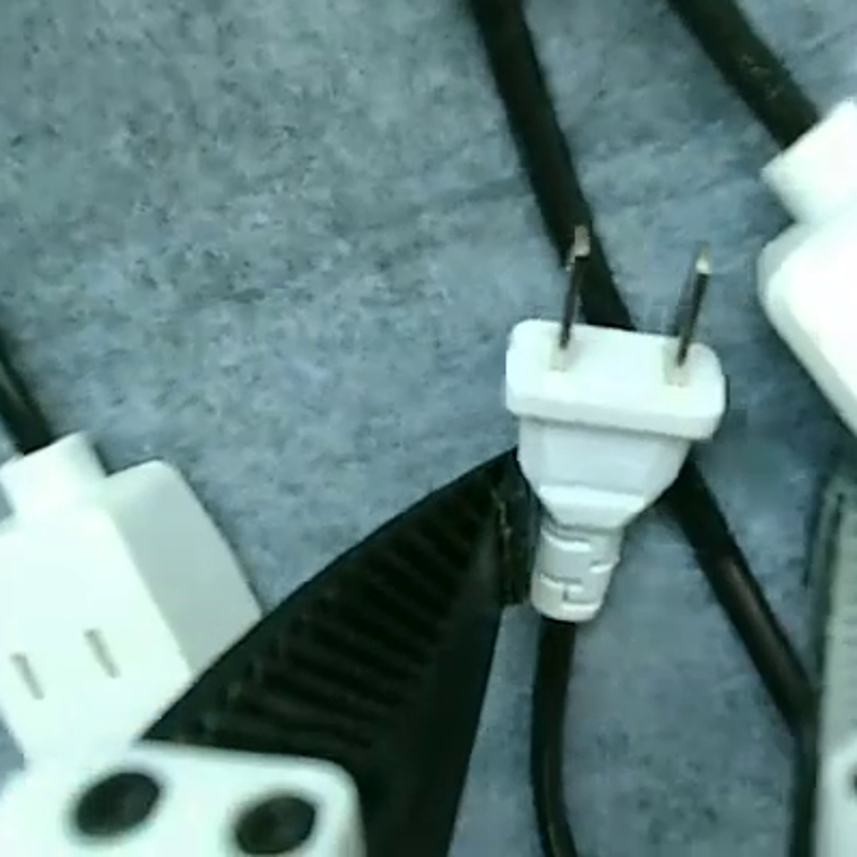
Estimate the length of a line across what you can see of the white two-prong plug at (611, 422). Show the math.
Physical span ≈ 2.4 cm
Edges: (519, 434), (724, 408)
Apparent span = sqrt((724 - 519)^2 + (434 - 408)^2) = 207 px
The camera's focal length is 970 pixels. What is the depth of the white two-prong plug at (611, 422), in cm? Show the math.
Distance = focal length * physical span / apparent span = 970 * 2.4 / 207 = 11.2 cm
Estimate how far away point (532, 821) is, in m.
0.143
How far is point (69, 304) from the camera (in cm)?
12.8
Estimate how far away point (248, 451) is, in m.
0.132
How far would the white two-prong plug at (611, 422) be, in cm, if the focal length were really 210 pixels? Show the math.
Distance = focal length * physical span / apparent span = 210 * 2.4 / 207 = 2.4 cm
